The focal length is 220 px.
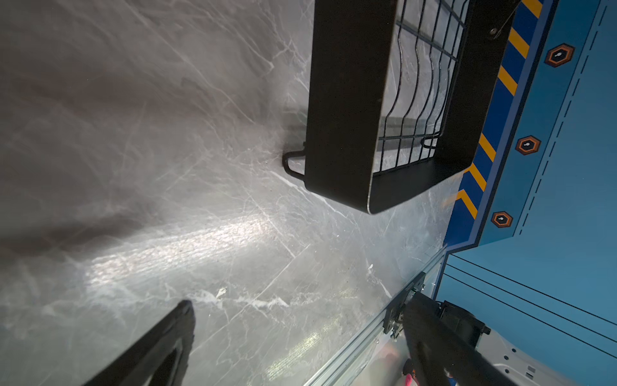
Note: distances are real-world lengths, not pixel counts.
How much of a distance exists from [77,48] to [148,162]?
4.7 cm

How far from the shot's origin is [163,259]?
126 mm

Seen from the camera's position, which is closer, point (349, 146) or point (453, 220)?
point (349, 146)

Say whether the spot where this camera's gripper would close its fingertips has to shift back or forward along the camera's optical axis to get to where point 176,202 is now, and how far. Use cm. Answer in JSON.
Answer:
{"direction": "forward", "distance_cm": 2.8}

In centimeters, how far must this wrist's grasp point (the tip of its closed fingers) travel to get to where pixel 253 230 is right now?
8.1

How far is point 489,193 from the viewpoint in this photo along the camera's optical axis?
627 mm

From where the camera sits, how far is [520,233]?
0.591 metres

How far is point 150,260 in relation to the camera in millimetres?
122

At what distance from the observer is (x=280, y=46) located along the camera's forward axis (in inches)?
5.53

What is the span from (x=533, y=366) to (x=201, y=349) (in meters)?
0.520

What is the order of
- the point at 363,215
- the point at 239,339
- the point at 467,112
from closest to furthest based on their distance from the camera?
the point at 239,339 → the point at 363,215 → the point at 467,112

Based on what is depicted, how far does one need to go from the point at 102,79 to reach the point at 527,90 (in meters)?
0.829

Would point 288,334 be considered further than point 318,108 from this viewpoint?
Yes

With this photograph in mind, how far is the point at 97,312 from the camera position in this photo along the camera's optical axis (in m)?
0.111

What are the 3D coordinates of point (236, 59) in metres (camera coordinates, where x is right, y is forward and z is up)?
(-0.038, 0.124, 0.070)

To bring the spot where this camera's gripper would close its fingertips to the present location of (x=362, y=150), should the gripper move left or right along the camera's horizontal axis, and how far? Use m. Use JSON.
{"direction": "right", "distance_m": 0.031}

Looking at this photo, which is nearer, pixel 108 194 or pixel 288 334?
pixel 108 194

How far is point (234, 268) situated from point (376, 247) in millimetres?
238

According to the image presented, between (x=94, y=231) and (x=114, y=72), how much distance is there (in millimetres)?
69

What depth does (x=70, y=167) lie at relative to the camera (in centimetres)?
9.1

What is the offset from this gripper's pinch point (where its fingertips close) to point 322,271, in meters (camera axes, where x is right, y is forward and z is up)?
(0.023, 0.150, -0.037)

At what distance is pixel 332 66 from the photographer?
11.7cm

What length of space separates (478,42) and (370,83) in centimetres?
29.5

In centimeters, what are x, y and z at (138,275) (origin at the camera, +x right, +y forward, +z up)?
(-9.0, 11.9, -4.5)

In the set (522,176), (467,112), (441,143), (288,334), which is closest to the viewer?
(288,334)

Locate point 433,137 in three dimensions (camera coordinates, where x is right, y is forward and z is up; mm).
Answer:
(198, 324, 74)

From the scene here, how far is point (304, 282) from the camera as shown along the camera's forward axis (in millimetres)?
228
